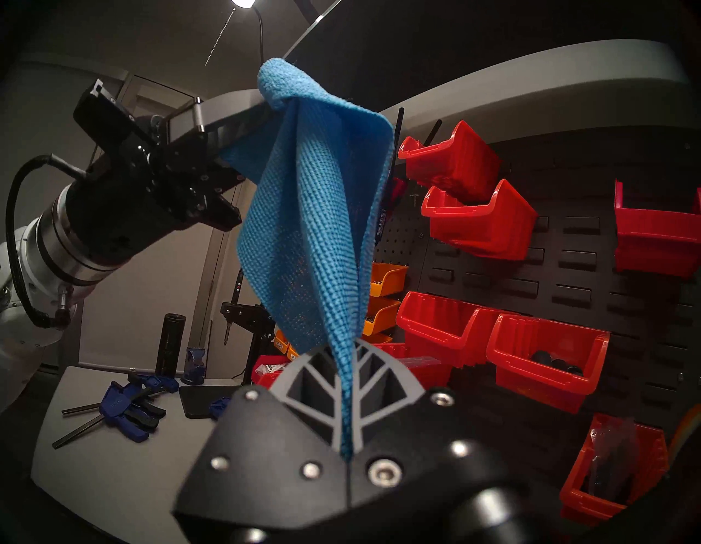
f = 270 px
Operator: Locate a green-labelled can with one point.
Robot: I can't tell, because I don't see any green-labelled can.
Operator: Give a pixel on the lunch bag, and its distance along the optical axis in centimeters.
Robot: No lunch bag in view, so I can't say.
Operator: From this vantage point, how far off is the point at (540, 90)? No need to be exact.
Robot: 50 centimeters or so.
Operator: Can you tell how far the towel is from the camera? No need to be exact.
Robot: It's about 11 centimeters away.
